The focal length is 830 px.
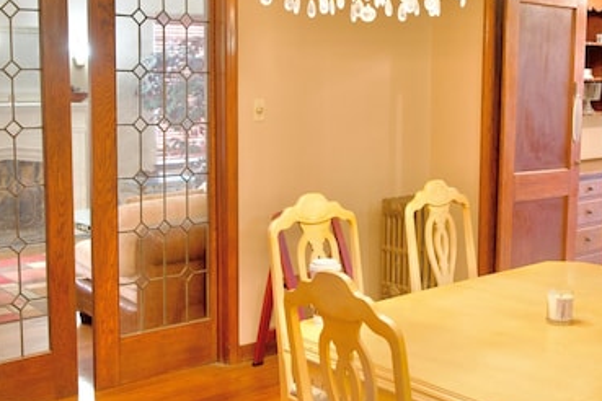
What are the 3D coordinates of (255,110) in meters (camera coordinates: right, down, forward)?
(-0.23, -0.47, 4.29)

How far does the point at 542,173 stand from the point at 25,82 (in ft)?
9.80

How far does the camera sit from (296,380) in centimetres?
208

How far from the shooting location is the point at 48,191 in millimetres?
3736

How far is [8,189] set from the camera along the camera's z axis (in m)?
3.65

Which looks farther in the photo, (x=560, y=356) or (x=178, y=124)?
(x=178, y=124)

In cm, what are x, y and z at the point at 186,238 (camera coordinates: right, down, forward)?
(-57, 19, 426)

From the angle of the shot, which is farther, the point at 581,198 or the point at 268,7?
the point at 581,198

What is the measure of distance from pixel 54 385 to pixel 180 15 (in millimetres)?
1825

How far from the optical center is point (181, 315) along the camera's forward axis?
4.29m

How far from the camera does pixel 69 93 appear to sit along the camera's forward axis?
3737 millimetres

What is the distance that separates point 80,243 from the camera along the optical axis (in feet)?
15.0

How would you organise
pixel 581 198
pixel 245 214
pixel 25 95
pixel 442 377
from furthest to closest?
pixel 581 198 → pixel 245 214 → pixel 25 95 → pixel 442 377

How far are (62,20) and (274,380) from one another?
196 centimetres

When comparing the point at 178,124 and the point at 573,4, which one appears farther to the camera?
the point at 573,4

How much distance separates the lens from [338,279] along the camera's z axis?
1.75 m

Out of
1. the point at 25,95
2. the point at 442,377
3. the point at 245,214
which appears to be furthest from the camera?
the point at 245,214

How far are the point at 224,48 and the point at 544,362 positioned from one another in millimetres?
2514

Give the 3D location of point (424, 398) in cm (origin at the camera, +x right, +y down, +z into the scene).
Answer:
(30, 48, 202)

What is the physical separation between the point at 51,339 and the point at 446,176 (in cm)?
243

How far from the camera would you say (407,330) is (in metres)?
2.47

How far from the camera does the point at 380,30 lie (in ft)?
15.8

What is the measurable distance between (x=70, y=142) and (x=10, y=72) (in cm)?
40
